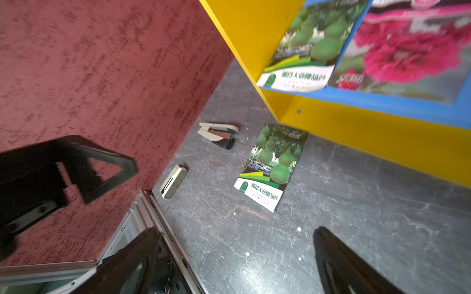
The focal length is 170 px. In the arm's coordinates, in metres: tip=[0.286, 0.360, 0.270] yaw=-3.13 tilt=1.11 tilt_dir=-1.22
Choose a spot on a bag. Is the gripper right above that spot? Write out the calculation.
Bag: pixel (273, 165)
Going straight down, the gripper lands at: (316, 246)
Offset right in the picture: about -0.056 m
Offset up in the picture: about 0.151 m
Picture right, in the arm's axes = (cos(yaw), sin(yaw)) = (cos(-3.13), sin(-3.13)) = (-1.000, -0.012)
Picture up, in the arm's axes = (-sin(yaw), cos(yaw)) = (0.012, -1.000)
Move = offset right * picture right + offset up * picture up = -0.056 * (-1.000, -0.012) + 0.151 * (0.012, -1.000) = (0.058, -0.150) m
New position = tip + move = (0.286, 0.360) + (0.058, -0.150) = (0.344, 0.210) m
Distance to move = sqrt(0.058^2 + (-0.150)^2) = 0.161 m
Lined up (within 0.02 m)? 0.161 >= 0.02, so no
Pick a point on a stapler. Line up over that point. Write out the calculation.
Stapler: pixel (219, 134)
Going straight down, the gripper lands at: (316, 246)
Offset right in the picture: about -0.196 m
Offset up in the picture: about 0.267 m
Picture right, in the arm's axes = (cos(yaw), sin(yaw)) = (cos(-3.13), sin(-3.13)) = (-1.000, -0.012)
Picture up, in the arm's axes = (-sin(yaw), cos(yaw)) = (0.012, -1.000)
Move = offset right * picture right + offset up * picture up = -0.196 * (-1.000, -0.012) + 0.267 * (0.012, -1.000) = (0.199, -0.265) m
New position = tip + move = (0.286, 0.360) + (0.199, -0.265) = (0.485, 0.095) m
Distance to move = sqrt(0.199^2 + (-0.265)^2) = 0.331 m
Lined up before the move (within 0.02 m)? 0.331 >= 0.02, so no
